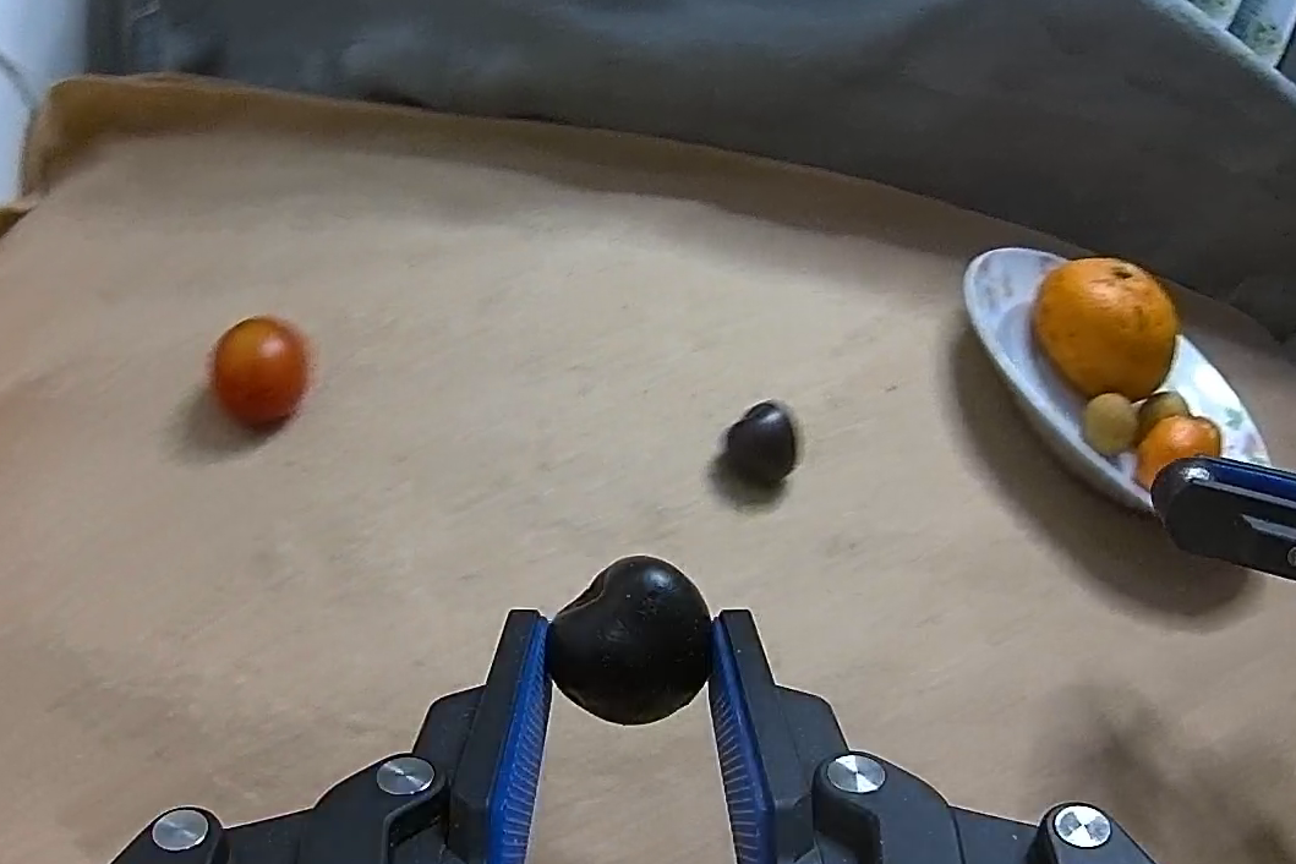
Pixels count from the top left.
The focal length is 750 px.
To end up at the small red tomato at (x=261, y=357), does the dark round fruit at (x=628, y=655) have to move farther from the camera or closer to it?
Farther
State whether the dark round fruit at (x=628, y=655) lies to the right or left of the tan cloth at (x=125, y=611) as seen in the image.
Right
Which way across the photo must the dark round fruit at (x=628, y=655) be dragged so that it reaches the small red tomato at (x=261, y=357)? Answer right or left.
Left
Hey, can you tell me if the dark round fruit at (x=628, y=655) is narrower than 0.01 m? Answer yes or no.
No
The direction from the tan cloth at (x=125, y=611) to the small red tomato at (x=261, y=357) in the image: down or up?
Up
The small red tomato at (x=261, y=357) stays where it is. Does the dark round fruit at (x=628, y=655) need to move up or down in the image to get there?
Up
